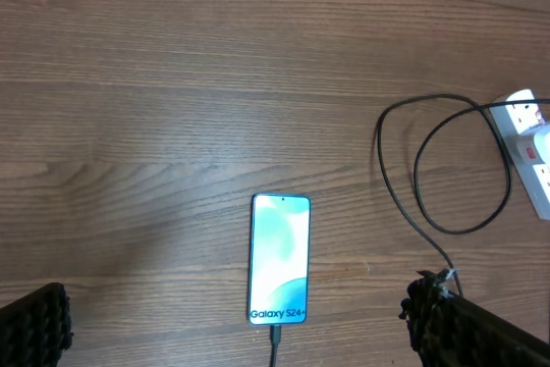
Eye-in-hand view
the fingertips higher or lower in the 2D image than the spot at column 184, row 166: lower
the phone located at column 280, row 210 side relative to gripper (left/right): right
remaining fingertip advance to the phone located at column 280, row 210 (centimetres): 28.1
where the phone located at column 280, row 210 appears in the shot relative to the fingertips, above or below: above
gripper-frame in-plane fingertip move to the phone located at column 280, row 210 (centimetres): right 6.2, down 13.6
